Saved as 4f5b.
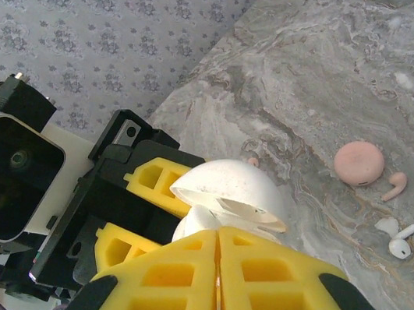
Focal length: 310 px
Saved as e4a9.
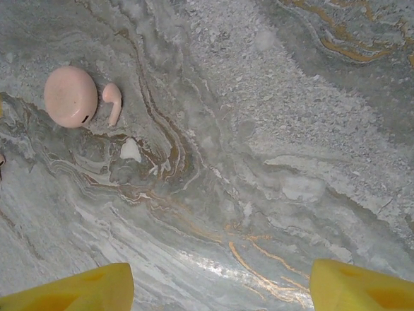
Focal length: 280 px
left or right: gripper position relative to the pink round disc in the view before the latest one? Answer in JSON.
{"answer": "left"}
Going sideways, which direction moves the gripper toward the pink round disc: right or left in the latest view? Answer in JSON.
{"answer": "left"}
